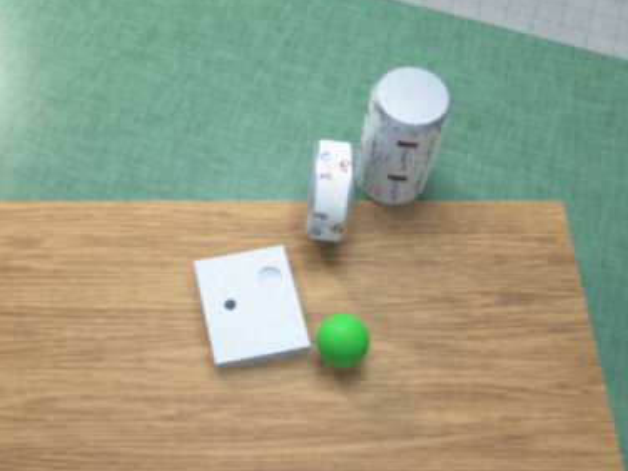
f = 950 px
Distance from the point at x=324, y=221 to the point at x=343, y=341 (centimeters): 10.1cm
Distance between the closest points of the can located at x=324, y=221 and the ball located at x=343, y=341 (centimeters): 6.6cm
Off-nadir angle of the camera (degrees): 30°
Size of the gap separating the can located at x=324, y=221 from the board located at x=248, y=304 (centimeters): 2.1cm
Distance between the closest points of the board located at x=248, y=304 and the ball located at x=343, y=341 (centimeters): 0.6cm
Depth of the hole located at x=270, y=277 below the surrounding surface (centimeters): 0.4cm
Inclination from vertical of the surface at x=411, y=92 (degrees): 90°
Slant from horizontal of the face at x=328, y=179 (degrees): 20°
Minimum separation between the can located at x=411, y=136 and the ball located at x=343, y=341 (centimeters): 12.7cm
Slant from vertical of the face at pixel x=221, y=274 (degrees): 90°
